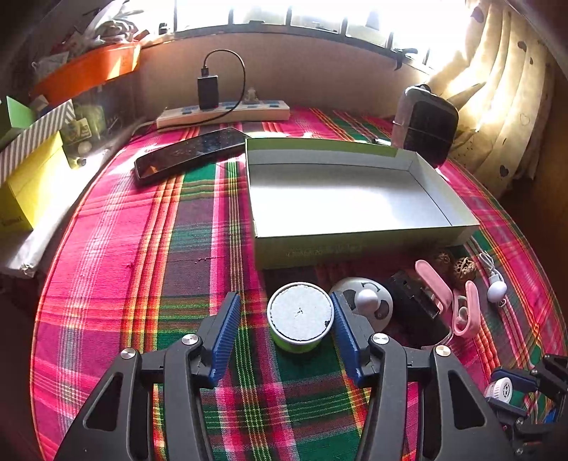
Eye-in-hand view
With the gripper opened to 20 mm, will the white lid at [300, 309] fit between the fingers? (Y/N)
N
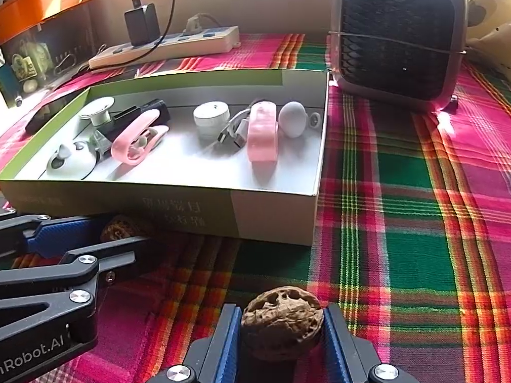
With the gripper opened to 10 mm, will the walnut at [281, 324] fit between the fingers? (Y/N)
N
